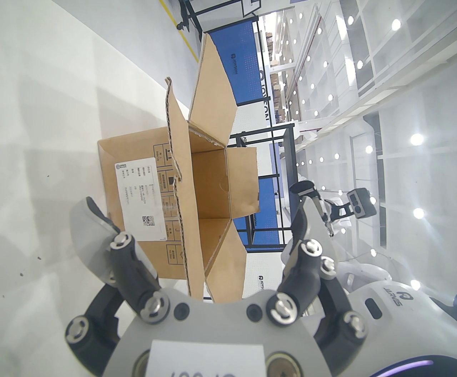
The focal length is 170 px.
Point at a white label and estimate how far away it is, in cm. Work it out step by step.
Position in the image: (137, 177)
Opposite edges: (134, 160), (146, 240)
Size in pixels = √((146 - 134)² + (240 - 160)²) = 81 px
True size ≈ 12.8 cm
Depth = focal length × true size / size in pixels = 170 × 12.8 / 81 = 26.9 cm
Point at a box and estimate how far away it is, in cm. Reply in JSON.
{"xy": [178, 159], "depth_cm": 12.4}
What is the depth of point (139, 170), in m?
0.261
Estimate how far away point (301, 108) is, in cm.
505.2
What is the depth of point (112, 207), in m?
0.281
